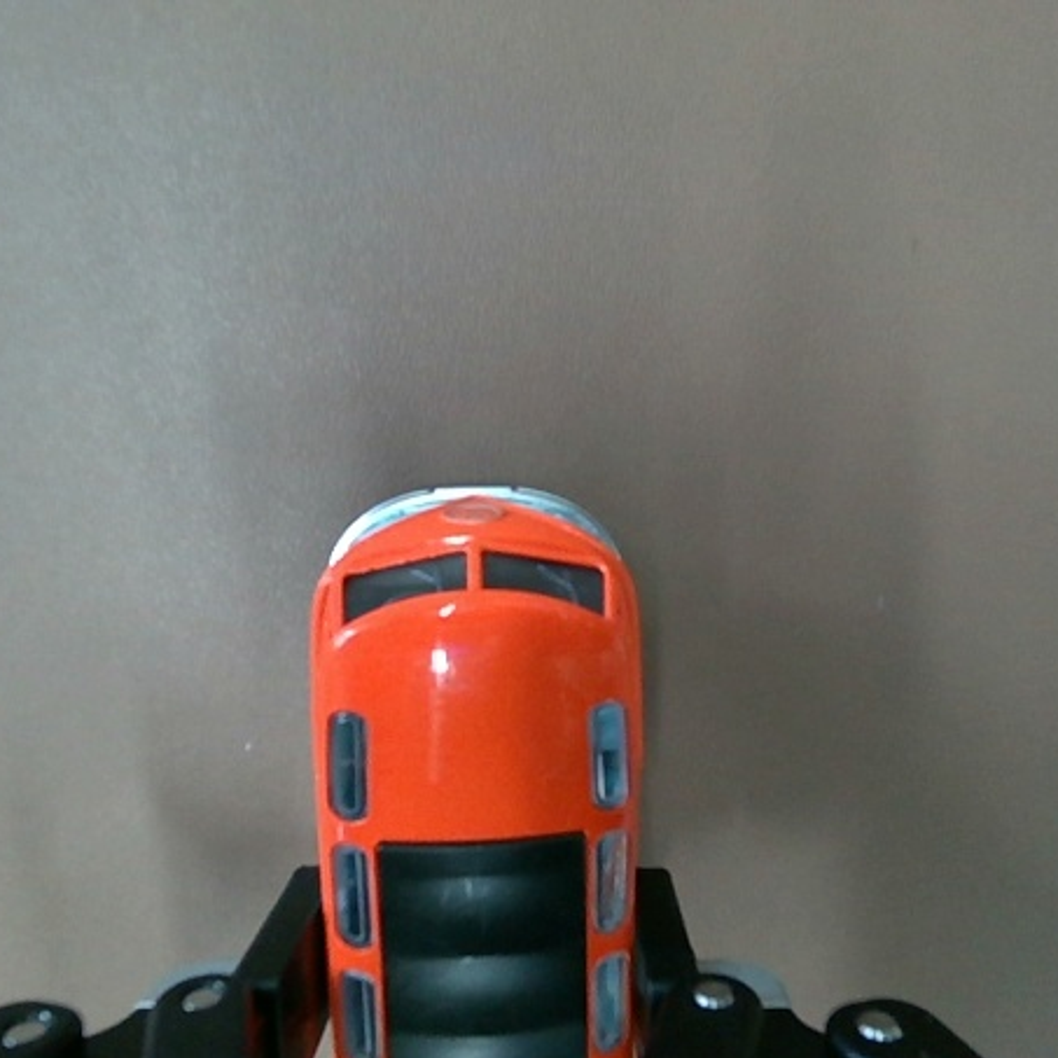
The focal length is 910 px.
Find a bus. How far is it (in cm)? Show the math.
Position in the image: (475, 613)
Endpoints: (316, 803), (638, 803)
Size in the image = 638 − 316 = 322 px
True size ≈ 4.3 cm
Depth = focal length × true size / size in the image = 910 × 4.3 / 322 = 12.2 cm
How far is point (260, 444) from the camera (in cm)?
15.5
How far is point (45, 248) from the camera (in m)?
0.15
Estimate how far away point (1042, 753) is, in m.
0.18
